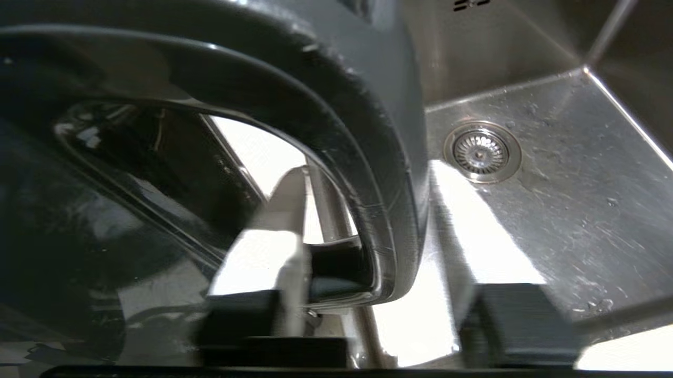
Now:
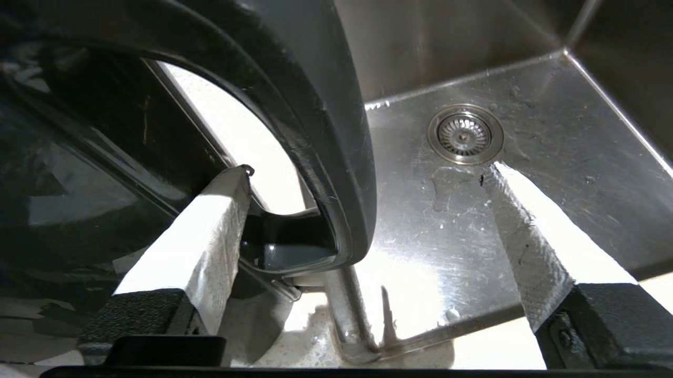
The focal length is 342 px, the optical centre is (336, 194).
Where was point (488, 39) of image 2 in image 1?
[507, 56]
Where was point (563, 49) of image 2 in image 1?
[584, 67]
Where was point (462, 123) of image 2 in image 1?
[479, 140]
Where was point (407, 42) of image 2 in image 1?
[424, 58]
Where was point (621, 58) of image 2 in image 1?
[645, 77]
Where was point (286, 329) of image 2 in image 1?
hidden
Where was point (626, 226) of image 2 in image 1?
[652, 251]
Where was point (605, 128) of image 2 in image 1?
[628, 148]
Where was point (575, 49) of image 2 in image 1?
[596, 67]
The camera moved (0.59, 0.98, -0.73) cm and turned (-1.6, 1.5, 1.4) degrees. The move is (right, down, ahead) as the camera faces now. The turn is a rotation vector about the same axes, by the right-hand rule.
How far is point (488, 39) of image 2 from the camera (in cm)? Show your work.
In image 1: (507, 56)
Lens distortion: small
Corrected for the turn = (507, 56) rotated by (1.6, -1.5, -1.4) degrees = (494, 43)
Shift in x = 494 - 488 = 6 px, too small to triangulate
Depth: about 52.5 cm
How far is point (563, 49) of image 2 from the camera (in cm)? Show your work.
In image 1: (584, 67)
Lens distortion: small
Corrected for the turn = (584, 67) rotated by (1.6, -1.5, -1.4) degrees = (570, 53)
Shift in x = 570 - 563 = 7 px, too small to triangulate
Depth: about 57.9 cm
